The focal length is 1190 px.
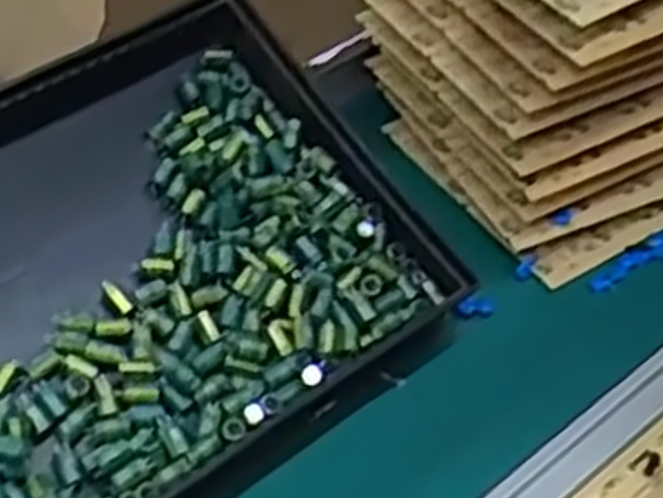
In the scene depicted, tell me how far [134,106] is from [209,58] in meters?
0.042

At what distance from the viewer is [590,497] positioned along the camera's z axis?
451 millimetres

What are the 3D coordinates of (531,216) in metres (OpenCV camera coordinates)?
(0.084, -0.014, 0.501)

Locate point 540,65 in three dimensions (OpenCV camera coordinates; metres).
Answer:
(0.081, -0.072, 0.467)

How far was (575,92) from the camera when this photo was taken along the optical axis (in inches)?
18.95

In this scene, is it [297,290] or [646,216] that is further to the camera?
[646,216]

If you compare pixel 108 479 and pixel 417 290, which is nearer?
pixel 108 479

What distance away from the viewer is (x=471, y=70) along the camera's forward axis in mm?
495

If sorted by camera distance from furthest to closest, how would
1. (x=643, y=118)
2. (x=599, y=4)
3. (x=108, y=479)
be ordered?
(x=643, y=118) → (x=599, y=4) → (x=108, y=479)

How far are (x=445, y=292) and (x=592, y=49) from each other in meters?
0.110

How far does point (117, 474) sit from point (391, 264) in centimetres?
13.6

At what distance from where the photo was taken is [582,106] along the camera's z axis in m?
0.489

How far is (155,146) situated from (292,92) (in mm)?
63

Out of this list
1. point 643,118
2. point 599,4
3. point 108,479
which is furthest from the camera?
point 643,118

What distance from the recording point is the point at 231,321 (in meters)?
0.457

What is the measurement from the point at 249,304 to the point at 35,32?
1.003 ft

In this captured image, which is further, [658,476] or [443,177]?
[443,177]

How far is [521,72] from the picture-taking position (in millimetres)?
476

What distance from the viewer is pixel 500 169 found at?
1.646 feet

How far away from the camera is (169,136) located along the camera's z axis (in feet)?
1.596

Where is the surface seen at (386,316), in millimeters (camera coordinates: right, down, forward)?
(21, 26, 455)

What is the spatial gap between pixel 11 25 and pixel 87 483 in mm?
379

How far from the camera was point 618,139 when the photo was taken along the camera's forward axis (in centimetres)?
51.1
